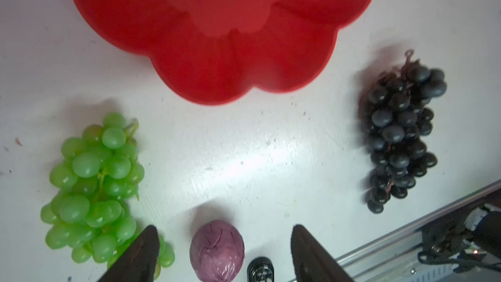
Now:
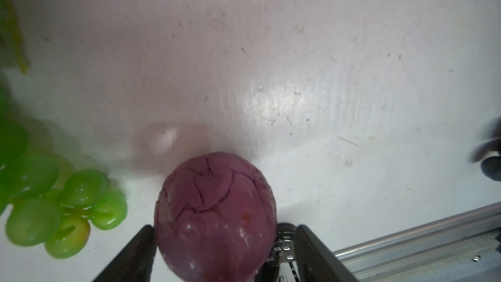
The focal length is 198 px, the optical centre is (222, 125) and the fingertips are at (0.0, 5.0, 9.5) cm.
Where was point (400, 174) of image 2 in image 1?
[322, 217]
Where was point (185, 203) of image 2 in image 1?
[203, 246]
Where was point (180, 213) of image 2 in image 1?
[201, 250]
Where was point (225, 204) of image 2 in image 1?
[219, 244]
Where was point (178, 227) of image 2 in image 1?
[201, 257]
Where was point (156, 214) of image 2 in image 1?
[190, 253]
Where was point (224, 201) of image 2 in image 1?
[218, 243]
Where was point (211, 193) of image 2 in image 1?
[213, 240]
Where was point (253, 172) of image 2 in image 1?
[230, 228]
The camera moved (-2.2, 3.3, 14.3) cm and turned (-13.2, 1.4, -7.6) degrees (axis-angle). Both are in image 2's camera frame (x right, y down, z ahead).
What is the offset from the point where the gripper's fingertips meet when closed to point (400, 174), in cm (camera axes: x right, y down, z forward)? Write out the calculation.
Same point in image 1: (322, 217)
Lens distortion: small
Without the rotation = (322, 217) rotated by (13.2, -1.4, 7.6) degrees = (299, 176)
Disparity in x = 299 - 400 = -101 px
Pixels from centre = 299 - 222 = 77 px
Depth = (focal length * move right - pixels from centre * move ahead) / disparity = (198 * (-2.2) - 77 * 14.3) / (-101) = (-435.6 - 1101.1) / (-101) = -1536.7 / (-101) = 15.2 cm
Right of the camera: about 13.7 cm
Down from the camera: about 3.5 cm
Offset = (right, down, depth) - fingertips = (13.7, 3.5, 15.2) - (0.0, 5.0, 9.5) = (13.7, -1.5, 5.7) cm
If I closed now, would that point be between the fingertips? no
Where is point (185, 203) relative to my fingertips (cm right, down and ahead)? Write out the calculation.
Same point in image 1: (203, 246)
Lens distortion: small, but non-square pixels can throw off triangulation
Estimated depth: about 8.2 cm
Right of the camera: about -1.6 cm
Down from the camera: about 3.0 cm
Offset = (right, down, depth) - fingertips = (-1.6, 3.0, 8.2) - (0.0, 5.0, 9.5) = (-1.6, -2.0, -1.3) cm
If I closed now, would that point be between the fingertips? no
